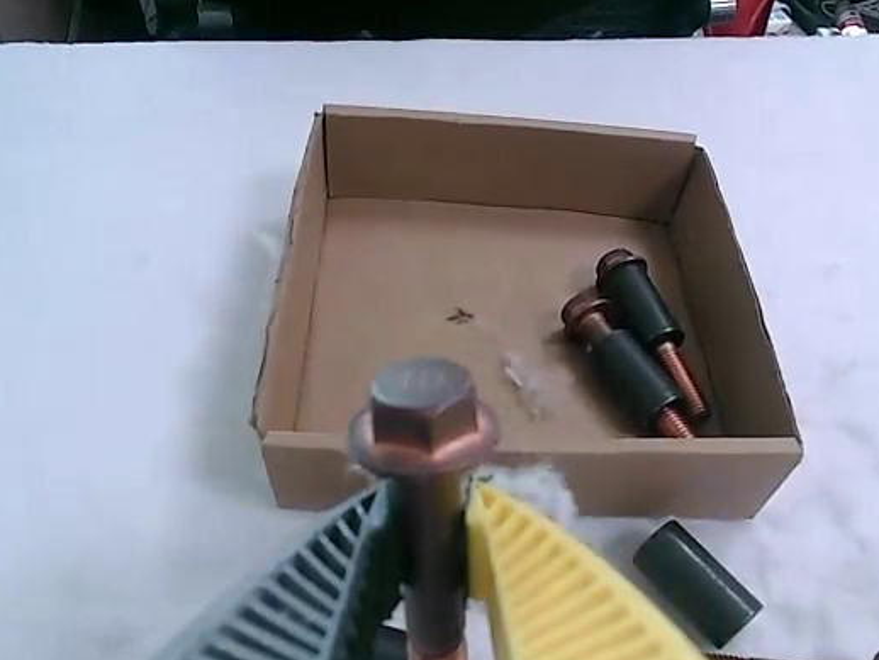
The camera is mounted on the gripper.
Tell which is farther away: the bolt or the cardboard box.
The cardboard box, by depth.

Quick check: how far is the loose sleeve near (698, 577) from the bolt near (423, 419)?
Somewhere around 14.6 centimetres.

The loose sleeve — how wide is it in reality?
About 1.9 centimetres, judging by the image.

